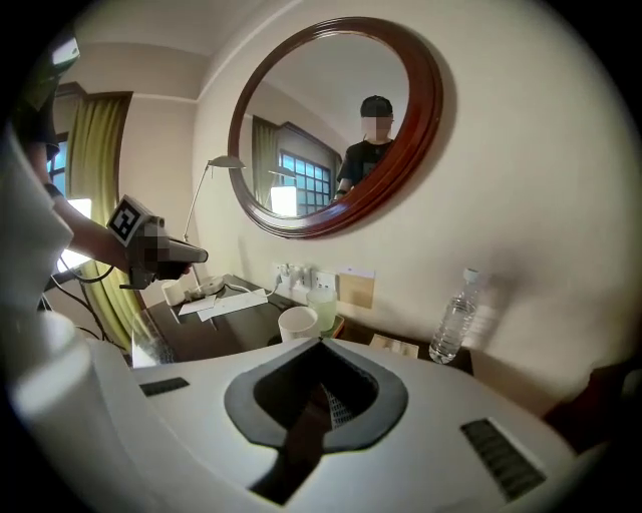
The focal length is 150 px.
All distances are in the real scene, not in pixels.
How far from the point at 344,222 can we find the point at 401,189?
5.85 inches

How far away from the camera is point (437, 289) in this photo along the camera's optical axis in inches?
11.64

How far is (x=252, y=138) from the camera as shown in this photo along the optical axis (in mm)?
486

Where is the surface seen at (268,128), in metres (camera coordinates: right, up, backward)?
(-0.203, 0.482, -0.432)

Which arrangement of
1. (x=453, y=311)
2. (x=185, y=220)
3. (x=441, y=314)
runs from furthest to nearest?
(x=185, y=220)
(x=441, y=314)
(x=453, y=311)

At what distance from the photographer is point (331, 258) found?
0.43 metres

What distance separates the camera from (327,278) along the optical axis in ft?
1.48

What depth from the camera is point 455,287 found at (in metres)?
0.27

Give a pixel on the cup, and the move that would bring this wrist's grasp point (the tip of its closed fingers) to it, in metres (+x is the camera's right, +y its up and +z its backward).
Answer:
[298, 322], offset (-0.048, -0.081, -0.203)

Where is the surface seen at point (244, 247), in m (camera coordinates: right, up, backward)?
(-0.385, 0.058, -0.680)

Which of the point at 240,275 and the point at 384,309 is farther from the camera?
the point at 240,275

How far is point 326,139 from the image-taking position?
333 mm

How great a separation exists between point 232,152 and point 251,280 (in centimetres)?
61.6

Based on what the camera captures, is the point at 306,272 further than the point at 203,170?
No

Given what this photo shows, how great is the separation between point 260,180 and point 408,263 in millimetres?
568

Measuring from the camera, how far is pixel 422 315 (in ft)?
1.07

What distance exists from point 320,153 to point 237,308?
585 millimetres

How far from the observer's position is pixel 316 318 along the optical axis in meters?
0.30
